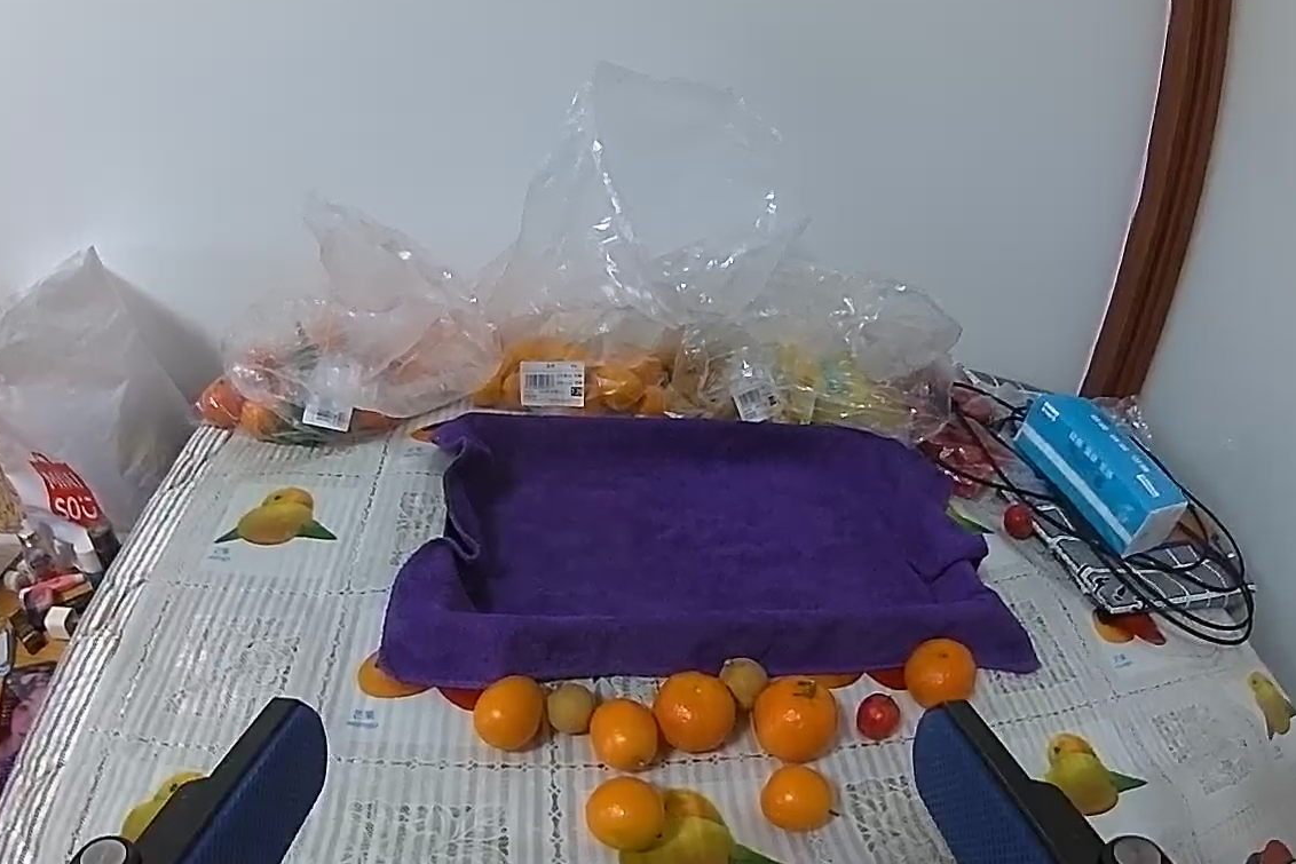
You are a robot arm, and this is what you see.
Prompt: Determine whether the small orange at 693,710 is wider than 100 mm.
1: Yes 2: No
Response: 2: No

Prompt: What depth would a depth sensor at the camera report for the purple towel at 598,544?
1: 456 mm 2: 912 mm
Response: 1: 456 mm

